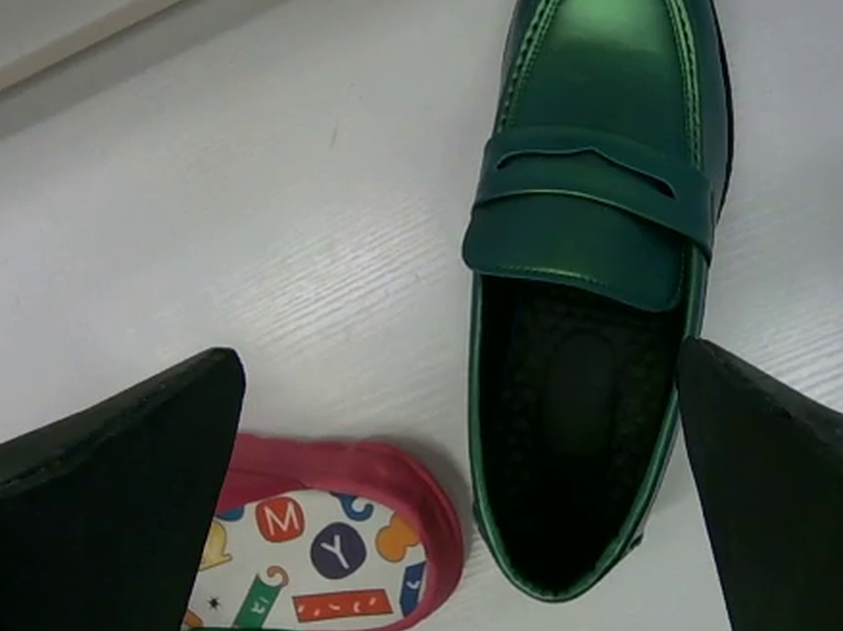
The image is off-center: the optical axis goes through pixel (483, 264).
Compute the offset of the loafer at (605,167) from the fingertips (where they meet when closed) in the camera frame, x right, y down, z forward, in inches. (1.9, -2.1, 4.9)
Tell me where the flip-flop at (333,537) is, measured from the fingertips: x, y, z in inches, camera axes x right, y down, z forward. (-2.4, 4.0, 7.2)
